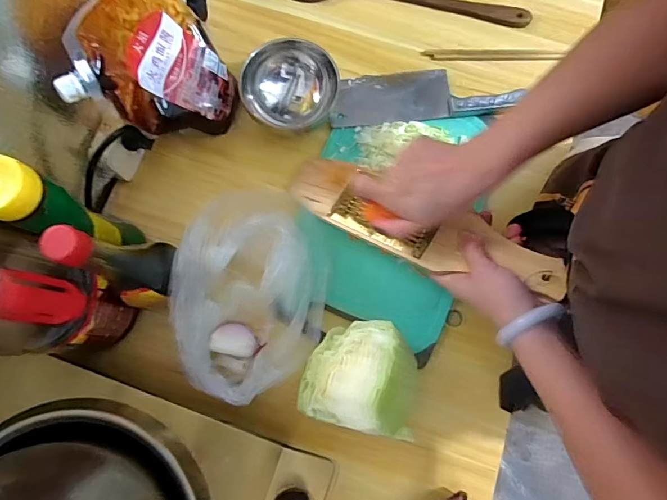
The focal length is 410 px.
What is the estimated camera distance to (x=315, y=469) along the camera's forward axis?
44.3cm

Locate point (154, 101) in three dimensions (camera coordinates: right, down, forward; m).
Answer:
(-0.217, -0.181, 0.500)

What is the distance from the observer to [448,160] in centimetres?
40.0

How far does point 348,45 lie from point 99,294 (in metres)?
0.494

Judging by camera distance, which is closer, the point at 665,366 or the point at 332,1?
the point at 665,366

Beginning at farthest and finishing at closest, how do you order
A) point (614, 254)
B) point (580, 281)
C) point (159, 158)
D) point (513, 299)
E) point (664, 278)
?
point (159, 158) → point (513, 299) → point (580, 281) → point (614, 254) → point (664, 278)

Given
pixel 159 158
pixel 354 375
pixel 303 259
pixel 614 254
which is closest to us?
pixel 614 254

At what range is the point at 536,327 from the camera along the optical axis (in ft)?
1.227

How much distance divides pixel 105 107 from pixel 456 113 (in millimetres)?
455

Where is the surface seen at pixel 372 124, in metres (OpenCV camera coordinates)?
(0.056, -0.181, 0.592)

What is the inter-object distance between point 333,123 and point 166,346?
38.6 centimetres

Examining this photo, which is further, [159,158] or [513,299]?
[159,158]

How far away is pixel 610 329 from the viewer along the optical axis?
0.258 meters

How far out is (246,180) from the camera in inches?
23.19

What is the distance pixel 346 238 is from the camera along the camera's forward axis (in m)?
0.542

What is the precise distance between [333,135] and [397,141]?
94 millimetres

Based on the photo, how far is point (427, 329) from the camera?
54.2cm

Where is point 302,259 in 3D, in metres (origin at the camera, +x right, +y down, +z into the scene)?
(-0.040, 0.013, 0.528)

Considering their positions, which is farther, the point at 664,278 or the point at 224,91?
the point at 224,91

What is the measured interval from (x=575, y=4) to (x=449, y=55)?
0.233 metres

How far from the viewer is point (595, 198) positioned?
300mm

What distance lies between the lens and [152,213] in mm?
575

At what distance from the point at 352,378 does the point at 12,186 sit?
1.190 feet
